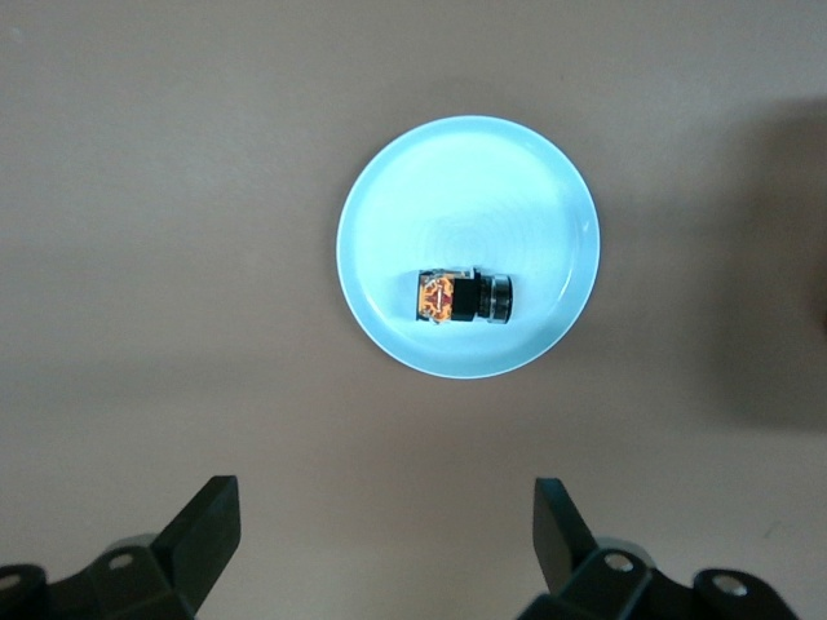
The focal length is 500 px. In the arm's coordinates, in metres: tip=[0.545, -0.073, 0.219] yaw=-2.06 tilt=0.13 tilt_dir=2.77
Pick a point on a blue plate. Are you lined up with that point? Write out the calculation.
Blue plate: pixel (467, 190)
Going straight down, the gripper lands at: (399, 337)
Error right in the picture: about 0.051 m
Error up in the picture: about 0.106 m
Picture right, in the arm's axes = (cos(yaw), sin(yaw)) = (cos(-2.06), sin(-2.06)) = (-0.470, -0.883)
Picture up, in the arm's axes = (-sin(yaw), cos(yaw)) = (0.883, -0.470)
Move = error right * picture right + error up * picture up = 0.051 * (-0.470, -0.883) + 0.106 * (0.883, -0.470) = (0.070, -0.095) m
New position = tip + move = (0.545, -0.073) + (0.070, -0.095) = (0.615, -0.168) m
Length of the move = sqrt(0.070^2 + (-0.095)^2) = 0.118 m
Lined up (within 0.02 m)? 0.118 >= 0.02, so no
